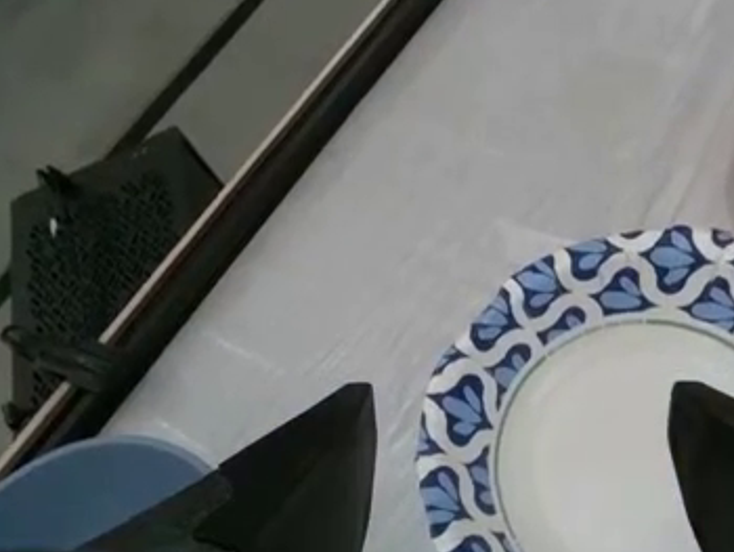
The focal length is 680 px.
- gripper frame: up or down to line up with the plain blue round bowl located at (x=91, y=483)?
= down
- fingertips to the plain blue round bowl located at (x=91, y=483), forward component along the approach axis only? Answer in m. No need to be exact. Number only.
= 0.14
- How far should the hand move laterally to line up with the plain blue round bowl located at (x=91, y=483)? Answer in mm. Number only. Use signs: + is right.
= -163
